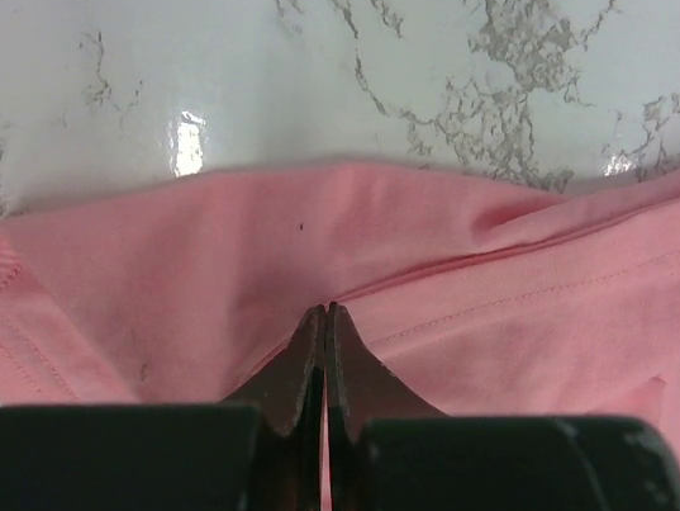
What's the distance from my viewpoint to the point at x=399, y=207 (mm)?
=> 146 millimeters or so.
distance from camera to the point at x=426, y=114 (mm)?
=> 144 millimeters.
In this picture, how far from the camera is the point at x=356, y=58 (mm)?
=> The camera is 137 millimeters from the point at x=356, y=58.
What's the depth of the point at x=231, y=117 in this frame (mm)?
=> I'd say 139 millimeters.
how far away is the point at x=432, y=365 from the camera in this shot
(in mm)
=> 163 millimeters, roughly.
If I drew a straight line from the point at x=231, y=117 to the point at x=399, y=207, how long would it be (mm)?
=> Roughly 54 millimeters in a straight line.
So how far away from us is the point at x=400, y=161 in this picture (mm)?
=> Estimated at 148 millimeters.
